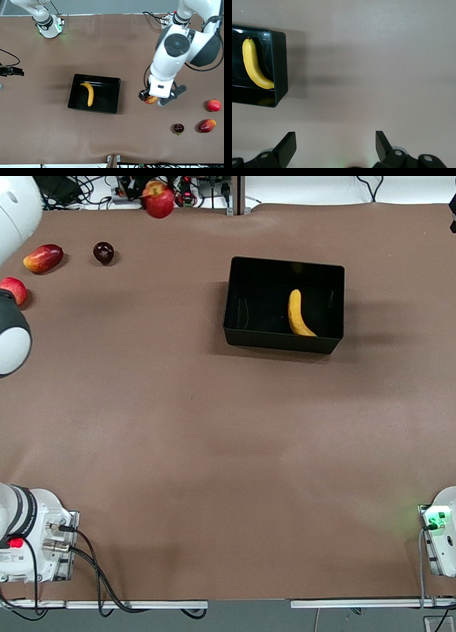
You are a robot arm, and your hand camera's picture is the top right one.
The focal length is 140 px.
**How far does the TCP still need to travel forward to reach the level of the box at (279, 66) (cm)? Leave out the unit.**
27.9

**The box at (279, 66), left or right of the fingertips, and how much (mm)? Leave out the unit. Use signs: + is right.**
-195

